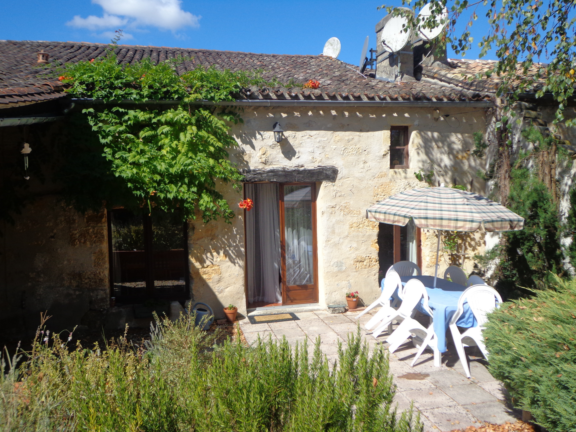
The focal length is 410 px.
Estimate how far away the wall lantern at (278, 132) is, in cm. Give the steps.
Edge pixels: (276, 122), (280, 142)
True size ≈ 32.9 cm
Size in the image = √((280 - 276)² + (142 - 122)²) = 20 px
Distance from the camera = focal length × true size / size in the image = 410 × 32.9 / 20 = 674.5 cm
